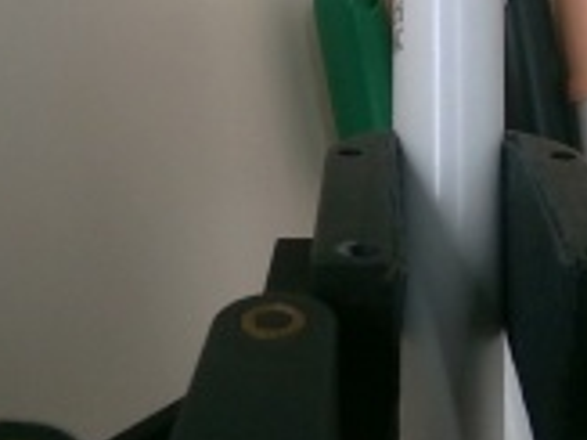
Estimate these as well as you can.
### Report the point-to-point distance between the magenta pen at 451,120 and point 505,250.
Roughly 0.019 m

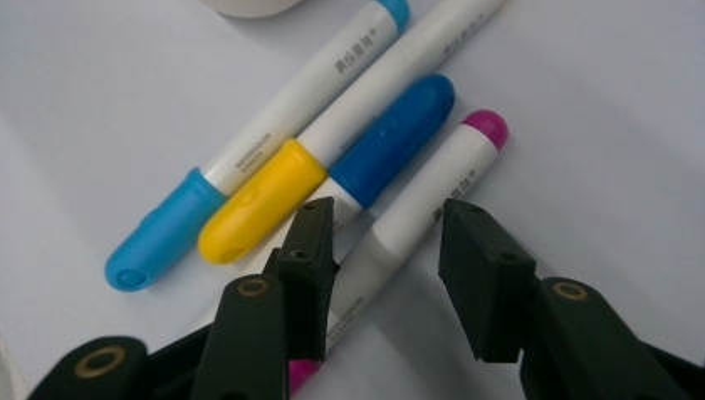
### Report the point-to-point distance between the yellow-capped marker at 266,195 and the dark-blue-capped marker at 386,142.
Roughly 0.041 m

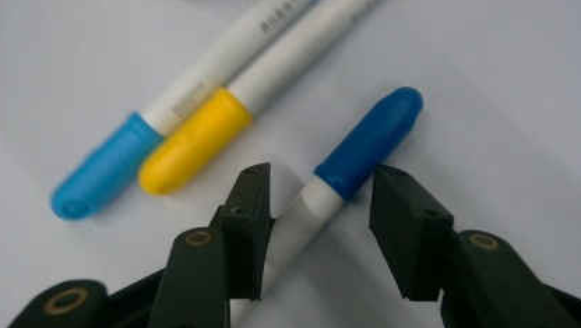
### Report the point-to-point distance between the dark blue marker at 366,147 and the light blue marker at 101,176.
Roughly 0.096 m

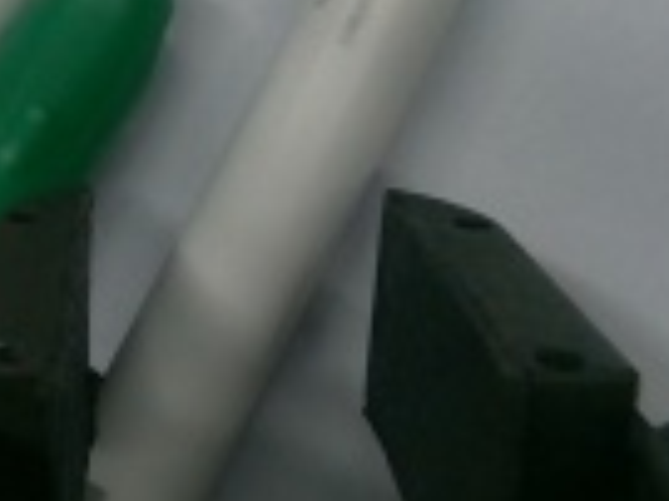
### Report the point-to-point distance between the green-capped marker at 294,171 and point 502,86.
Roughly 0.030 m

